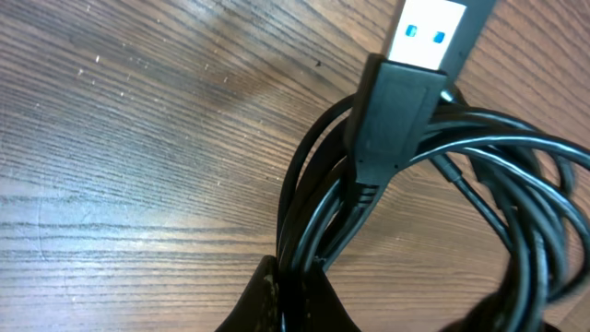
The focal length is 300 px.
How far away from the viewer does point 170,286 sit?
22.8cm

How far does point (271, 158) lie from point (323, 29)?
90mm

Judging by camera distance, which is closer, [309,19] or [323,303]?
[323,303]

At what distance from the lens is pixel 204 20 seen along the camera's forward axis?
160 mm

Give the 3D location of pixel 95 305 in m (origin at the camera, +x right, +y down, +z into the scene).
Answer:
(-0.143, 0.100, 0.212)

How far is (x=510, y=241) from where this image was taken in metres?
0.107

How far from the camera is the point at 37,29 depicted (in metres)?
0.138

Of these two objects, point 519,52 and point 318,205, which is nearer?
point 318,205

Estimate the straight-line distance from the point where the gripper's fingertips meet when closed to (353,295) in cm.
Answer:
25.7

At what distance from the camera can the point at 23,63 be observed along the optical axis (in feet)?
0.463

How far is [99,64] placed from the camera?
0.498ft

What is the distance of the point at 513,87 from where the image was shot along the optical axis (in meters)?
0.271

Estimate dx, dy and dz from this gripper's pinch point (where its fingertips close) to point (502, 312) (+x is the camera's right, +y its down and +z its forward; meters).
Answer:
(0.078, 0.020, 0.015)

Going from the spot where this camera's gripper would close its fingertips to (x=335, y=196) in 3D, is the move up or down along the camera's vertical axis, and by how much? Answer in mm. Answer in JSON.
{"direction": "up", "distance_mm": 25}

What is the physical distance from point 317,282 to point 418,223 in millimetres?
264

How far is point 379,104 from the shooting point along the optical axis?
6.9 centimetres

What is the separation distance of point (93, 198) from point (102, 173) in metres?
0.018

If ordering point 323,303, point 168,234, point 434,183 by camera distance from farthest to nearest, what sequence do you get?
point 434,183, point 168,234, point 323,303

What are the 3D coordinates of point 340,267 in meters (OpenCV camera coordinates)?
(0.044, 0.099, 0.293)

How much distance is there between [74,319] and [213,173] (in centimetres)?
14.6

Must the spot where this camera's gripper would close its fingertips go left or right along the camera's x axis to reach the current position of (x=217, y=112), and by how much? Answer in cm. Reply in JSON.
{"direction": "left", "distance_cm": 4.8}

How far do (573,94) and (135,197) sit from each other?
42.1cm

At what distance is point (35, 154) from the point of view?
159 mm

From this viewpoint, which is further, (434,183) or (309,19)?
(434,183)

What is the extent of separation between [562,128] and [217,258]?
1.273 feet

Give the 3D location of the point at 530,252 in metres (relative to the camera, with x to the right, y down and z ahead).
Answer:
(0.081, 0.030, 0.103)

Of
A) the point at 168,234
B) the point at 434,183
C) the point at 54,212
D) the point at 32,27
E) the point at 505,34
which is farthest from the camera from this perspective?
the point at 434,183
